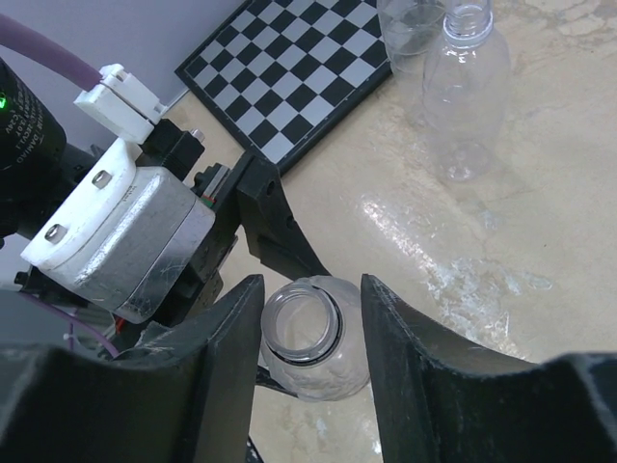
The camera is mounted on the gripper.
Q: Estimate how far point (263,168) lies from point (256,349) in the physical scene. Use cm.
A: 8.7
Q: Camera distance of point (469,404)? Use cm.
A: 5.0
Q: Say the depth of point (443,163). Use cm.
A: 39.9
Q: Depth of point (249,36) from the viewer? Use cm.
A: 59.4
